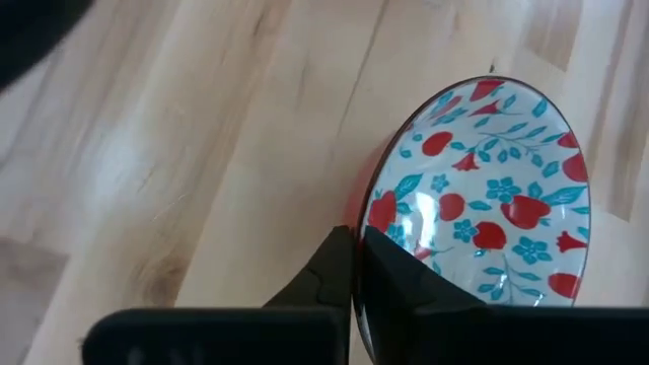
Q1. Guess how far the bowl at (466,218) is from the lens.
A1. That's 15.7 cm.

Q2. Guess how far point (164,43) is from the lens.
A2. That's 14.1 cm.

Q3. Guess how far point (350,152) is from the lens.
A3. That's 16.6 cm.

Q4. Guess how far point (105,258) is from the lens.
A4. That's 13.2 cm.

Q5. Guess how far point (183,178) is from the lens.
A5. That's 14.2 cm.

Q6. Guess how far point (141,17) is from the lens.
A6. That's 13.8 cm.

